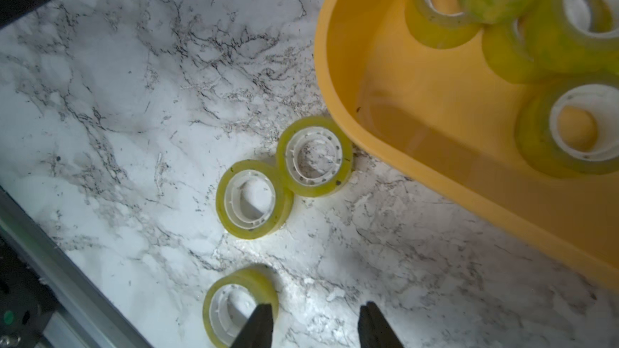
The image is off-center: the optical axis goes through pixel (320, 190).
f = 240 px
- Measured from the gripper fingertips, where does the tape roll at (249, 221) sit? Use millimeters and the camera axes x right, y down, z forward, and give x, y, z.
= (-45, -29, 62)
